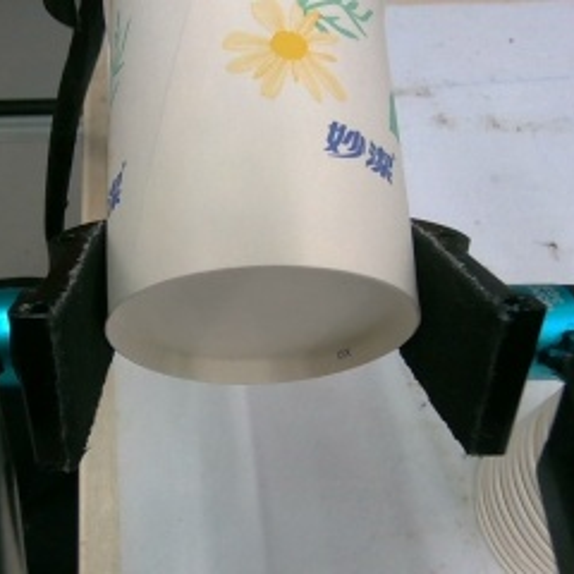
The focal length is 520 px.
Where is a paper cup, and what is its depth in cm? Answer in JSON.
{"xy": [259, 257], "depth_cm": 7.6}
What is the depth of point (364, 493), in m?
0.22
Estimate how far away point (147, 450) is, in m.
0.23
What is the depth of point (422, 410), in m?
0.24
